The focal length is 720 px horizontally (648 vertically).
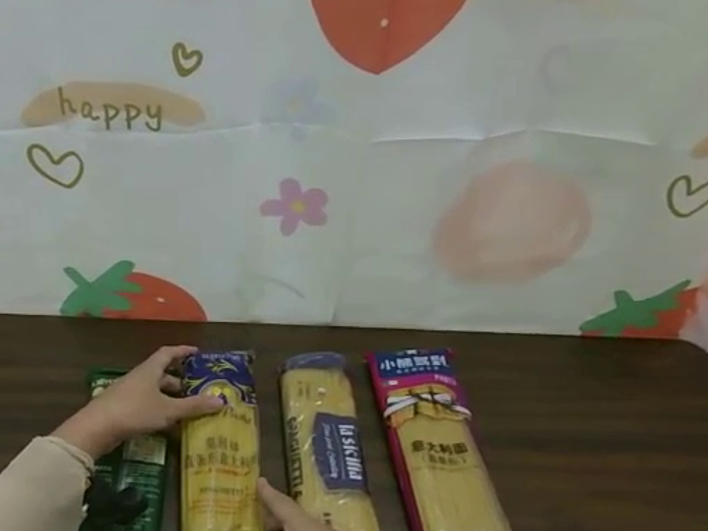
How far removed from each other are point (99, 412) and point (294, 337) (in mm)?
333

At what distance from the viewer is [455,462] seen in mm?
671

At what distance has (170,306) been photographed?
78.8 centimetres

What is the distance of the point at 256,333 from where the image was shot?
87.0 cm

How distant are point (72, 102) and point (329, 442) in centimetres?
41.3

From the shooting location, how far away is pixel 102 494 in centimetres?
52.6

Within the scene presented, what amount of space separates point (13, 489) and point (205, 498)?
179 millimetres

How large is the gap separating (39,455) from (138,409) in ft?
0.381

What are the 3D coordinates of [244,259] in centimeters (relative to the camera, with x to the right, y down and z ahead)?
(-11.9, -0.7, 77.0)

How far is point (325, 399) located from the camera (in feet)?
2.314

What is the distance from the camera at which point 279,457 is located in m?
0.691

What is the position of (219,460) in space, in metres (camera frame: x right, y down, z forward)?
(-0.119, 0.192, 0.613)

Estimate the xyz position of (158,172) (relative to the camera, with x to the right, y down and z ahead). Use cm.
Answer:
(-18.8, -10.0, 67.5)

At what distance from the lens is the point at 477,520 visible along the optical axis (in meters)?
0.618

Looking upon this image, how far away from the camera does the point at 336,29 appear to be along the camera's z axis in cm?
60.6

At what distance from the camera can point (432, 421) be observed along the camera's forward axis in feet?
2.321

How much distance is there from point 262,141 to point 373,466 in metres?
0.363

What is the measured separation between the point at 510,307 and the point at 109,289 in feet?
1.503
